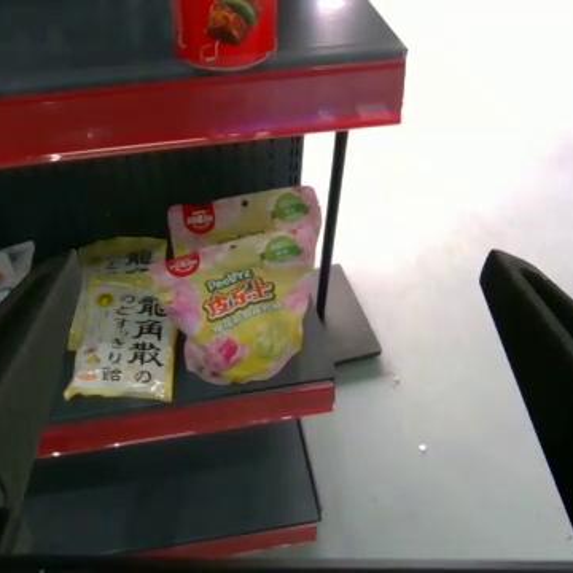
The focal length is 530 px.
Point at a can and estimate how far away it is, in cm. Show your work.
Position in the image: (225, 26)
Opposite edges: (177, 35), (276, 35)
Span in pixels = 276 - 177 = 99 px
Real span ≈ 5.9 cm
Depth = focal length × real span / span in pixels = 530 × 5.9 / 99 = 31.6 cm
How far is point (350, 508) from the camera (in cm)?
111.8
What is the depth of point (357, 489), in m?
1.142
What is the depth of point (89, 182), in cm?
74.4
